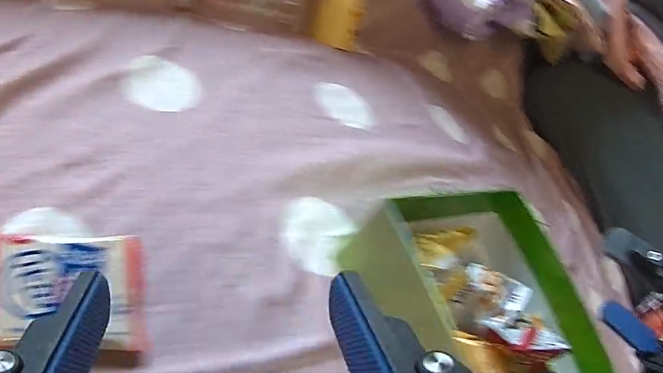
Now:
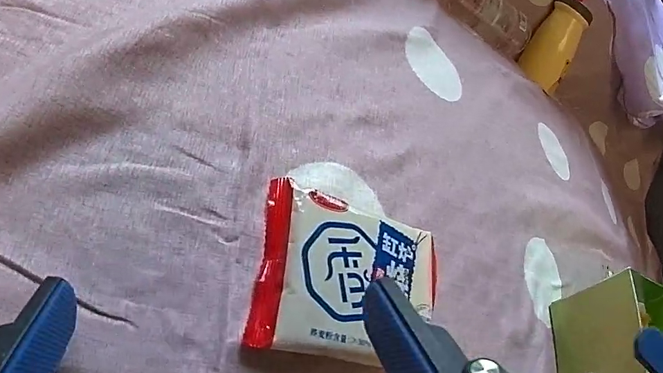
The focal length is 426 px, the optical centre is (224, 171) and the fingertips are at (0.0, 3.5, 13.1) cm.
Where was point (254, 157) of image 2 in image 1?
out of view
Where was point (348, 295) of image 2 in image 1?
[33, 300]
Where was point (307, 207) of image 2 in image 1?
[6, 247]
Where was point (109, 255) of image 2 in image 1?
out of view
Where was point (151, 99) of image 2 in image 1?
out of view
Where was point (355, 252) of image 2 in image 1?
[38, 270]
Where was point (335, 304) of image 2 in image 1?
[22, 309]
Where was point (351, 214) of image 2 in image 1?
[38, 244]
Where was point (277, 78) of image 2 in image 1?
out of view
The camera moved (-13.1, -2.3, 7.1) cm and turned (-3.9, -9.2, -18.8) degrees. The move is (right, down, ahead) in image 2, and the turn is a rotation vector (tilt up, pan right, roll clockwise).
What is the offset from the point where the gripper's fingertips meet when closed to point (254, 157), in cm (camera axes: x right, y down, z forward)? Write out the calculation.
In image 1: out of view, so can't triangulate
Depth ≈ 18.4 cm
Right of the camera = (x - centre x) * depth / focal length = (254 - 224) * 18.4 / 426 = 1.3 cm
Down from the camera = (y - centre y) * depth / focal length = (157 - 171) * 18.4 / 426 = -0.6 cm
Offset = (right, down, depth) - fingertips = (1.3, -0.6, 18.4) - (0.0, 3.5, 13.1) = (1.3, -4.1, 5.3) cm
Between the fingers? no
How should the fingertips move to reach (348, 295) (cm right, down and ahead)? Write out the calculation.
In image 1: (33, 300)
Lens distortion: too large to triangulate
Depth ≈ 15.7 cm
Right of the camera ≈ 4.9 cm
Down from the camera ≈ 4.9 cm
Offset = (right, down, depth) - fingertips = (4.9, 4.9, 15.7) - (0.0, 3.5, 13.1) = (4.9, 1.4, 2.6) cm
Between the fingers? no
